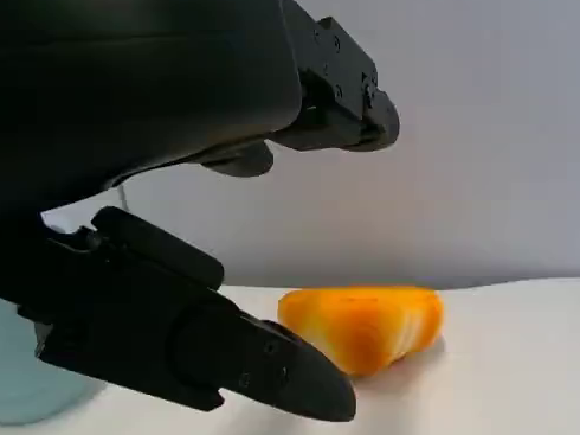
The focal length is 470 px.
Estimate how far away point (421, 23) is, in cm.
33.1
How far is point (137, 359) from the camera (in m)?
0.09
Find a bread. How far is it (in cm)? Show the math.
Pixel: (363, 327)
Edge pixels: (360, 287), (360, 375)
Size in pixels = 375 - 287 = 88 px
Physical size ≈ 5.0 cm
Distance = focal length * physical size / size in pixels = 470 * 5.0 / 88 = 26.7 cm
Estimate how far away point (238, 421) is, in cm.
25.8
